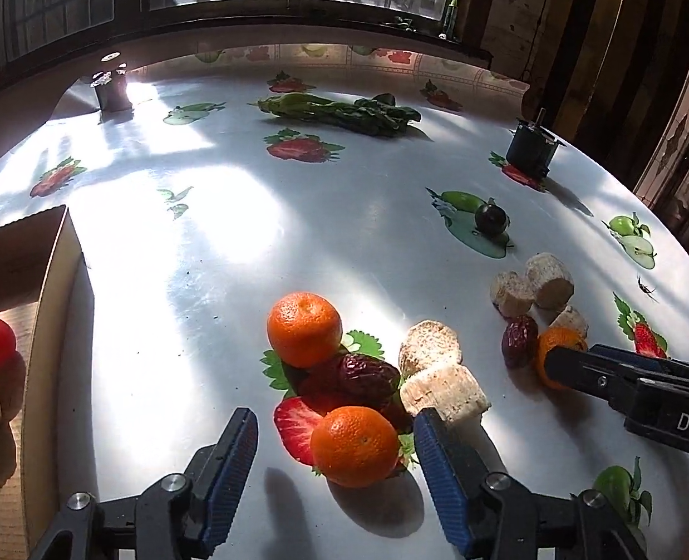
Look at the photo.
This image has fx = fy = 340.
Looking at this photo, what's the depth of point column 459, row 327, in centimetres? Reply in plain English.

The distance between the camera and point column 459, row 327 comes out to 18.2 centimeters.

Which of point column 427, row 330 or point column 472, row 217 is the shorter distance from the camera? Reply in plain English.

Between point column 427, row 330 and point column 472, row 217, the one more in the foreground is point column 427, row 330.

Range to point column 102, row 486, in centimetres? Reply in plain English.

Point column 102, row 486 appears at a camera distance of 9.4 centimeters.

